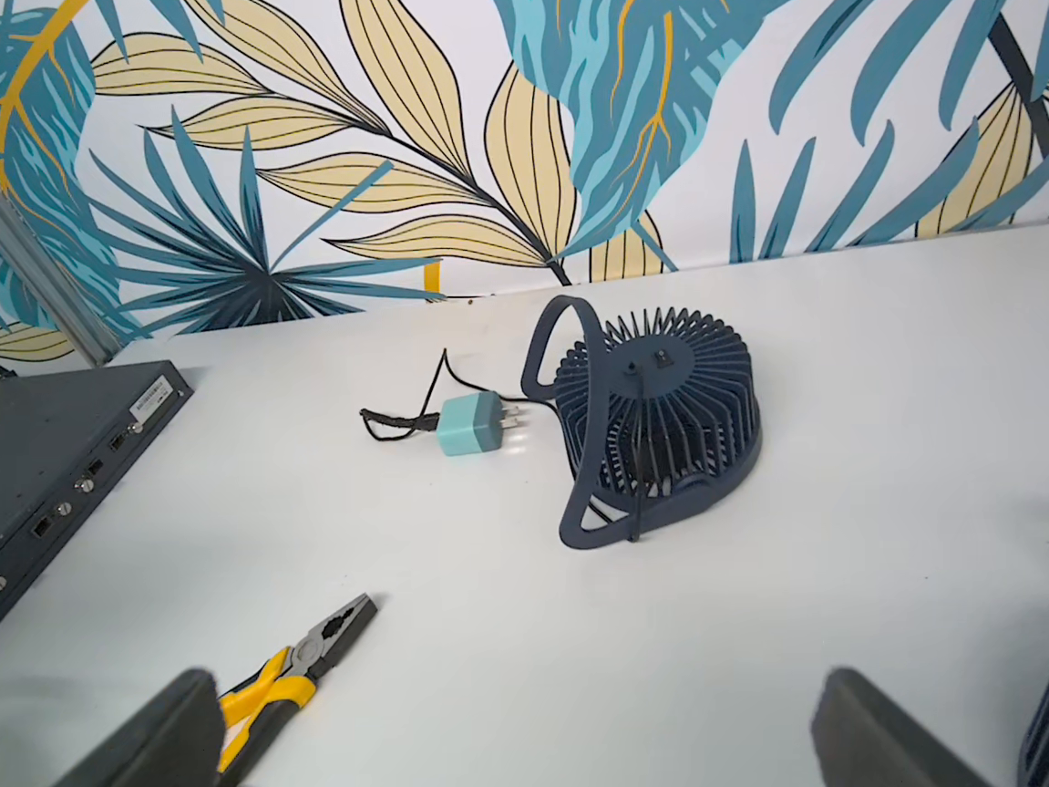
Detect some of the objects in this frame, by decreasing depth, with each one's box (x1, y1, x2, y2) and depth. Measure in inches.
light blue power plug: [437, 390, 503, 456], 18.3 in
dark blue fan: [521, 295, 761, 549], 14.4 in

